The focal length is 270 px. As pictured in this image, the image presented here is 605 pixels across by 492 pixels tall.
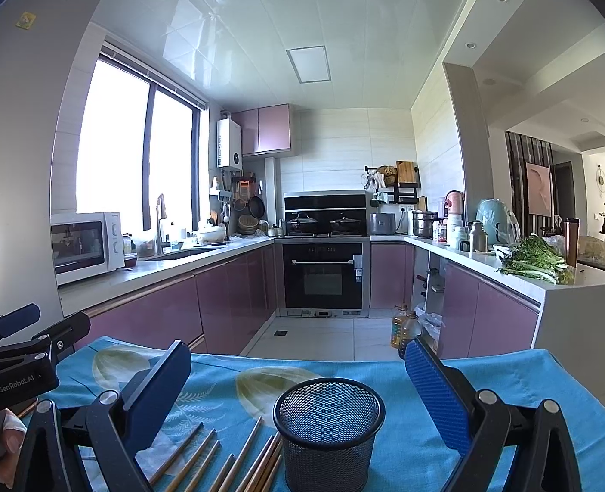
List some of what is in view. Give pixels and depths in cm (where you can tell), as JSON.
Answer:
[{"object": "black wire-mesh cup", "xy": [328, 437]}, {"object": "white microwave", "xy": [84, 247], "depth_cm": 70.8}, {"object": "built-in oven", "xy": [323, 275], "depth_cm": 245.6}, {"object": "wooden chopsticks", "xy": [226, 475], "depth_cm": 17.5}]

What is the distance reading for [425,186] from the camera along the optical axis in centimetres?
252.7

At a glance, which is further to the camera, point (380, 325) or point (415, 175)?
point (415, 175)

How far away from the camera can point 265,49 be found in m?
1.558

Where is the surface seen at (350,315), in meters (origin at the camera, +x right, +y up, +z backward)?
(0.459, -0.657, -2.445)

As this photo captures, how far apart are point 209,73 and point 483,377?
247.6 cm

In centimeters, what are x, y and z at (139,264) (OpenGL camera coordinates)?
(-76.3, -7.3, -107.0)

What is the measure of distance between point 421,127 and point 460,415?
9.673 feet

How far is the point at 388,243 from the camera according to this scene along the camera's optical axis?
2303 millimetres

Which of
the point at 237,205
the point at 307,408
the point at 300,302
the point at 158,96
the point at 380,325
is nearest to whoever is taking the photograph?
the point at 307,408

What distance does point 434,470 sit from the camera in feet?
0.529

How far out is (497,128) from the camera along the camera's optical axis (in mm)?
2463

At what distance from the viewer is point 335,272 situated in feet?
7.970

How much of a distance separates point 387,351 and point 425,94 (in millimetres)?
2324

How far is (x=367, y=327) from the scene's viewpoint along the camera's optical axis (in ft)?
7.242

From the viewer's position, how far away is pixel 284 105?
262.6cm

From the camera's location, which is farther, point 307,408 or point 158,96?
point 158,96

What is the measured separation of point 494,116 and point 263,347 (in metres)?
3.639
